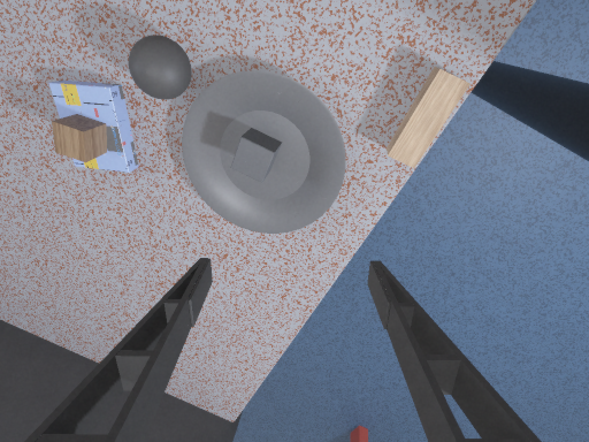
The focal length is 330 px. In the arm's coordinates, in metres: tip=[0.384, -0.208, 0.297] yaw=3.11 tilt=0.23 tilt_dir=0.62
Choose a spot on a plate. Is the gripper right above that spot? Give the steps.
Plate: pixel (295, 166)
Spot straight below the gripper: (335, 123)
Error right in the image: about -0.042 m
Error up in the image: about -0.052 m
Image right, in the arm's axes = (cos(yaw), sin(yaw)) = (cos(3.11), sin(3.11)) = (-1.000, 0.032)
Image up, in the arm's axes = (-sin(yaw), cos(yaw)) = (-0.032, -1.000)
Move = error right * image right + error up * image up = -0.042 * (-1.000, 0.032) + (-0.052) * (-0.032, -1.000) = (0.044, 0.051) m
Target = tip + move = (0.384, -0.208) + (0.044, 0.051) = (0.428, -0.157) m
Distance to move = sqrt(0.044^2 + 0.051^2) = 0.067 m
Lined up (within 0.02 m)? 0.067 >= 0.02, so no
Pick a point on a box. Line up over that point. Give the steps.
Box: pixel (101, 109)
Spot straight below the gripper: (335, 123)
Error right in the image: about -0.255 m
Error up in the image: about 0.001 m
Image right, in the arm's axes = (cos(yaw), sin(yaw)) = (cos(3.11), sin(3.11)) = (-1.000, 0.032)
Image up, in the arm's axes = (-sin(yaw), cos(yaw)) = (-0.032, -1.000)
Move = error right * image right + error up * image up = -0.255 * (-1.000, 0.032) + 0.001 * (-0.032, -1.000) = (0.255, -0.009) m
Target = tip + move = (0.384, -0.208) + (0.255, -0.009) = (0.639, -0.217) m
Distance to move = sqrt(0.255^2 + (-0.009)^2) = 0.255 m
Lined up before moving (within 0.02 m)? 0.255 >= 0.02, so no
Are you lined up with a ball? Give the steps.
Ball: pixel (160, 67)
Spot straight below the gripper: (335, 123)
Error right in the image: about -0.158 m
Error up in the image: about 0.049 m
Image right, in the arm's axes = (cos(yaw), sin(yaw)) = (cos(3.11), sin(3.11)) = (-1.000, 0.032)
Image up, in the arm's axes = (-sin(yaw), cos(yaw)) = (-0.032, -1.000)
Move = error right * image right + error up * image up = -0.158 * (-1.000, 0.032) + 0.049 * (-0.032, -1.000) = (0.156, -0.054) m
Target = tip + move = (0.384, -0.208) + (0.156, -0.054) = (0.540, -0.262) m
Distance to move = sqrt(0.156^2 + (-0.054)^2) = 0.165 m
Lined up (within 0.02 m)? 0.165 >= 0.02, so no
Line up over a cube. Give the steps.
Cube: pixel (255, 154)
Spot straight below the gripper: (335, 123)
Error right in the image: about -0.076 m
Error up in the image: about -0.029 m
Image right, in the arm's axes = (cos(yaw), sin(yaw)) = (cos(3.11), sin(3.11)) = (-1.000, 0.032)
Image up, in the arm's axes = (-sin(yaw), cos(yaw)) = (-0.032, -1.000)
Move = error right * image right + error up * image up = -0.076 * (-1.000, 0.032) + (-0.029) * (-0.032, -1.000) = (0.077, 0.027) m
Target = tip + move = (0.384, -0.208) + (0.077, 0.027) = (0.461, -0.181) m
Distance to move = sqrt(0.077^2 + 0.027^2) = 0.082 m
Lined up before moving (within 0.02 m)? 0.082 >= 0.02, so no
